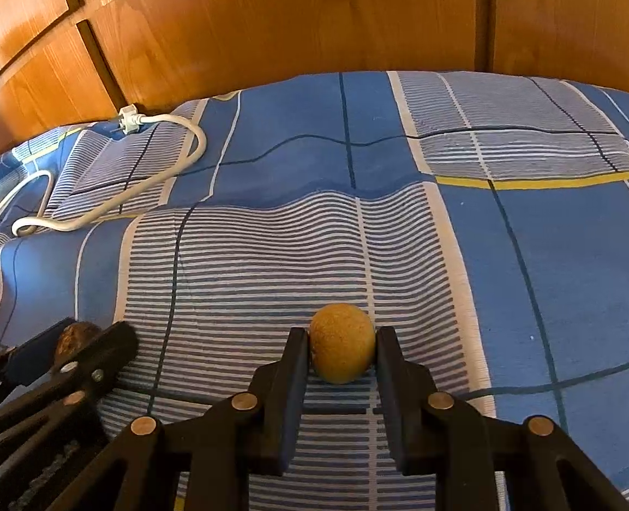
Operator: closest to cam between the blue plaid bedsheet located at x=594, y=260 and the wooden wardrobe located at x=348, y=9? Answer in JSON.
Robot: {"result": "blue plaid bedsheet"}
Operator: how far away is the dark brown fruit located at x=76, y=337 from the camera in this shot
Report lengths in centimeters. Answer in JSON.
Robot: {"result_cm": 13.0}
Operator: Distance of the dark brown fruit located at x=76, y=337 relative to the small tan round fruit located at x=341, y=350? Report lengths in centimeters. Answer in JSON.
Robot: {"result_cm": 12.8}
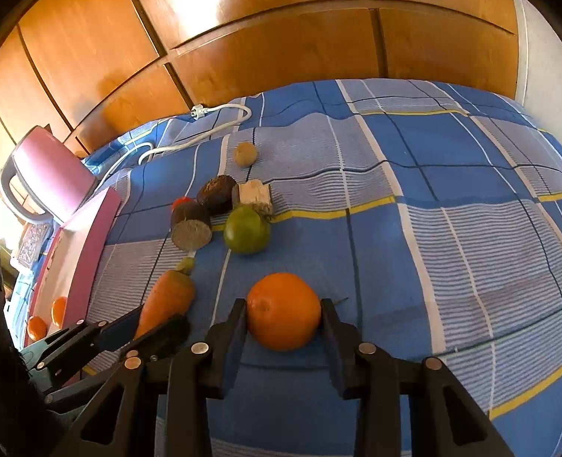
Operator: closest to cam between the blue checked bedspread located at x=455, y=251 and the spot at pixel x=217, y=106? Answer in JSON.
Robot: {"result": "blue checked bedspread located at x=455, y=251"}
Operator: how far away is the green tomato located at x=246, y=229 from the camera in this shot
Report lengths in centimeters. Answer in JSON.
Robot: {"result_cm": 15.1}
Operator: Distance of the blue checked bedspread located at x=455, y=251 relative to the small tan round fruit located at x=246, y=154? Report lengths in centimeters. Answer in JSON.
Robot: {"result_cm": 20.9}
